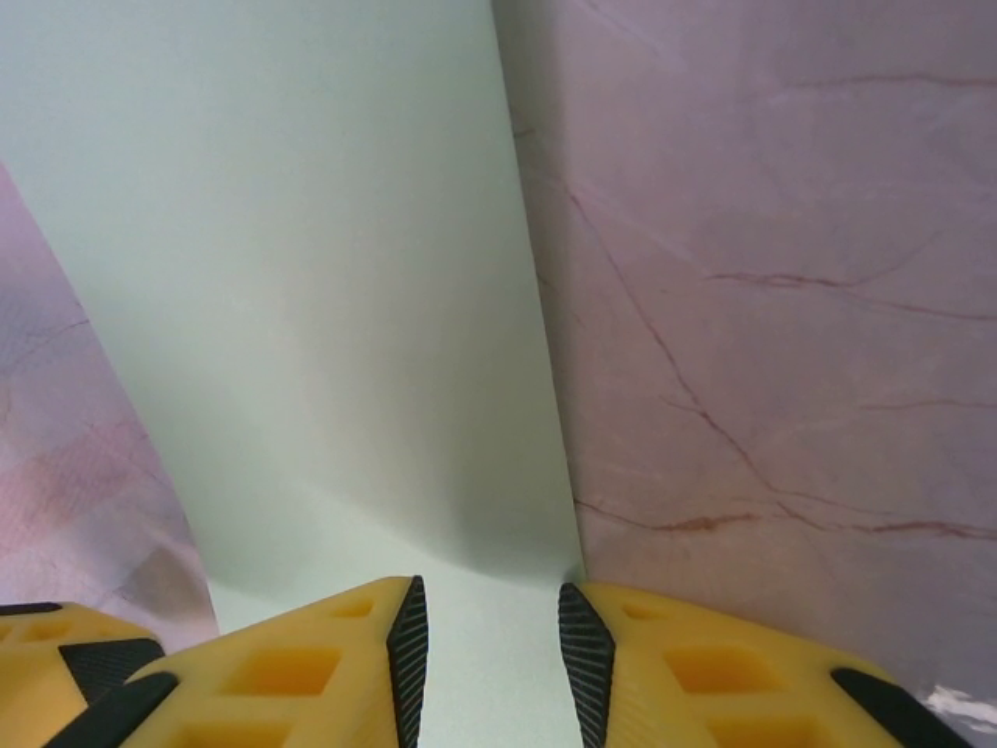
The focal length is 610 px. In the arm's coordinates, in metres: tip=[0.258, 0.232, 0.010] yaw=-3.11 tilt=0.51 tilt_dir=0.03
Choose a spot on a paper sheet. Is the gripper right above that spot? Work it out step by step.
Paper sheet: pixel (271, 187)
Going straight down, the gripper lands at: (512, 591)
Offset right in the image ≈ -0.037 m
Offset up in the image ≈ 0.059 m
Image right, in the arm's axes = (cos(yaw), sin(yaw)) = (cos(-3.11), sin(-3.11)) = (-1.000, -0.032)
Image up, in the arm's axes = (-sin(yaw), cos(yaw)) = (0.032, -1.000)
Move = offset right * image right + offset up * image up = -0.037 * (-1.000, -0.032) + 0.059 * (0.032, -1.000) = (0.039, -0.058) m
Target = tip + move = (0.258, 0.232) + (0.039, -0.058) = (0.297, 0.174) m
Length of the move = sqrt(0.039^2 + (-0.058)^2) = 0.070 m
Lined up (within 0.02 m)? 0.070 >= 0.02, so no
